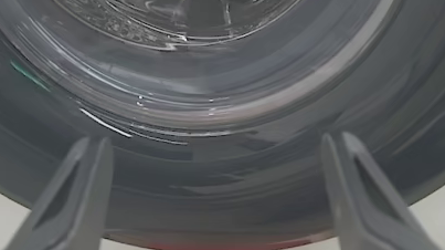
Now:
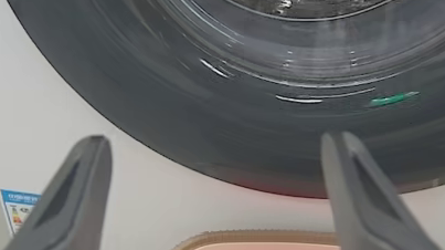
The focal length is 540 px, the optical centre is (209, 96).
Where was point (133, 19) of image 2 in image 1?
[4, 66]
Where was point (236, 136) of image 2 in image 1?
[130, 177]
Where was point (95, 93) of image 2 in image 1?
out of view
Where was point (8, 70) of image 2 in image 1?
out of view
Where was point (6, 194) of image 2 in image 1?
out of view
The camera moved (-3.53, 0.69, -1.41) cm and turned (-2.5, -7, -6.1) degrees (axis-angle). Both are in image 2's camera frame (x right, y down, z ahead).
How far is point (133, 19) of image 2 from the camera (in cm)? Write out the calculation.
Same point in image 1: (4, 66)
Lens distortion: small
Without the rotation = (4, 66) rotated by (2.5, 7, 6.1) degrees = (81, 26)
Parallax in x = 81 - 133 = -52 px
Pixels from centre = 81 - 209 = -128 px
Depth = (focal length × move right - pixels from centre × move ahead) / parallax = (540 × (-3.53) - (-128) × (-1.41)) / (-52) = (-1906.2 - 180.48) / (-52) = -2086.68 / (-52) = 40.1 cm
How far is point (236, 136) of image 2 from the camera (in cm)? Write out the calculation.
Same point in image 1: (130, 177)
Lens distortion: small
Without the rotation = (130, 177) rotated by (2.5, 7, 6.1) degrees = (190, 147)
Parallax in x = 190 - 236 = -46 px
Pixels from centre = 190 - 209 = -19 px
Depth = (focal length × move right - pixels from centre × move ahead) / parallax = (540 × (-3.53) - (-19) × (-1.41)) / (-46) = (-1906.2 - 26.79) / (-46) = -1932.99 / (-46) = 42.0 cm
